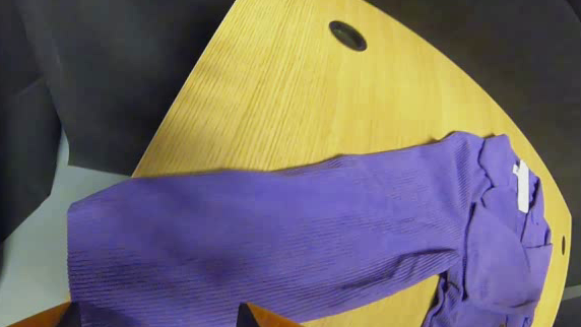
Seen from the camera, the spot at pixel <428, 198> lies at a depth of 331 mm.
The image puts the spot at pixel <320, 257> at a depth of 225 mm.
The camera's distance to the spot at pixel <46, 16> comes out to 393 mm.
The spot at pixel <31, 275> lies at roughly 519 mm from the camera.
